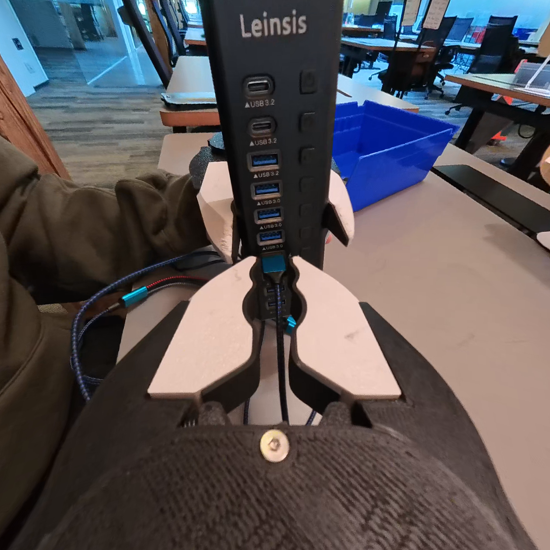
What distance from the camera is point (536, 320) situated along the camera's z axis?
0.908 ft

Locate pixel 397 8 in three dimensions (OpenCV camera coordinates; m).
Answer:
(2.383, -5.199, 4.821)

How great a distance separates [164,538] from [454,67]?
684.2 cm

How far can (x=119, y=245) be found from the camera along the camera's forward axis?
0.934 ft

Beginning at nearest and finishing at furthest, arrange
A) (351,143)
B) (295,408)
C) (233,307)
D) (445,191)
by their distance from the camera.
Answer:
(233,307), (295,408), (445,191), (351,143)

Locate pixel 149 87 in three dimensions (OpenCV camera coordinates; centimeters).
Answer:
(-212.8, -314.5, 412.0)

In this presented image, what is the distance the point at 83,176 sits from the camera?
1.929m

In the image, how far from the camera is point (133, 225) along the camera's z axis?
0.908ft

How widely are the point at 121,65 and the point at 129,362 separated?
21.456 feet

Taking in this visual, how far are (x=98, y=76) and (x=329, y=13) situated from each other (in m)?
6.221

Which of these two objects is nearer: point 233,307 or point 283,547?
point 283,547

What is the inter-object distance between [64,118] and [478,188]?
4.056 meters

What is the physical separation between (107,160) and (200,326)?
271.3cm

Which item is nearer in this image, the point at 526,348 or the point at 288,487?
the point at 288,487

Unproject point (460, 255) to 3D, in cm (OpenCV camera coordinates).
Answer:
(26.4, -2.7, 35.0)

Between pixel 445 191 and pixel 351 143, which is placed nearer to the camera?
pixel 445 191

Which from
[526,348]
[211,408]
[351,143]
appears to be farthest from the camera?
[351,143]

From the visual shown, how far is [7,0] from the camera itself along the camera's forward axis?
329.7 centimetres

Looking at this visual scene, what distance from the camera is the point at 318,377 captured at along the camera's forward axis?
0.221 feet

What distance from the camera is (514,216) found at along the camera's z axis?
1.399 ft

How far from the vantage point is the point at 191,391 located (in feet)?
0.209

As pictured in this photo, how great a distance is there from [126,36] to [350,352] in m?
6.720

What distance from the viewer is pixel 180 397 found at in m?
0.063
